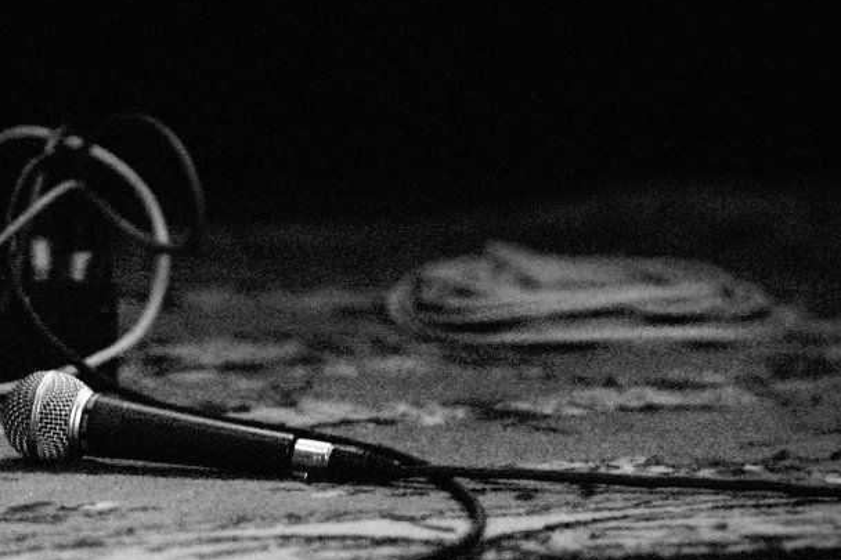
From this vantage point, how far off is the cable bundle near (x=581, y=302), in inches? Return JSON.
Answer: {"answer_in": 75.4}
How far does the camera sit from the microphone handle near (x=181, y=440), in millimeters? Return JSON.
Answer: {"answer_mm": 1375}
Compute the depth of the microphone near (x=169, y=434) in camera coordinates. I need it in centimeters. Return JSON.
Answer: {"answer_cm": 137.8}
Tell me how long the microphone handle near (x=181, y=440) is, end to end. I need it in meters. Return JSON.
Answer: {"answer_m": 0.118}
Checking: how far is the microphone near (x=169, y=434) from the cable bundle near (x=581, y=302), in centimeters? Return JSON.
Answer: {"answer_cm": 61.6}
